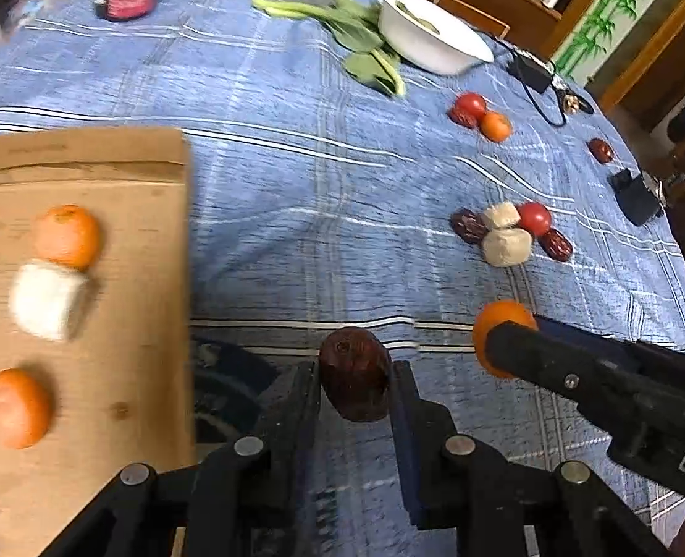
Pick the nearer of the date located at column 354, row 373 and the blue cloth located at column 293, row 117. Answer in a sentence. Comparing the date located at column 354, row 373 and the blue cloth located at column 293, row 117, the smaller distance from the camera belongs to the date.
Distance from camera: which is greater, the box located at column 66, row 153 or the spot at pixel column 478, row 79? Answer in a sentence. Comparing how far the box located at column 66, row 153 and the spot at pixel column 478, row 79 are from the camera, the farther is the spot at pixel column 478, row 79.
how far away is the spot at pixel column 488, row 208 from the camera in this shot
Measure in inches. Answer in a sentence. From where the picture was taken, the spot at pixel column 488, row 208 is about 11.5 in away.
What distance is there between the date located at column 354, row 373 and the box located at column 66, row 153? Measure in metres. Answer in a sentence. Measured point to point, the date located at column 354, row 373 and the box located at column 66, row 153 are 0.201 m apart.
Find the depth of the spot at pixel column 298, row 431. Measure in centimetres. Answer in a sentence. The camera sees the spot at pixel column 298, row 431 at a depth of 8.6 cm.
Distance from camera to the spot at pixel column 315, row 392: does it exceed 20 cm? nope
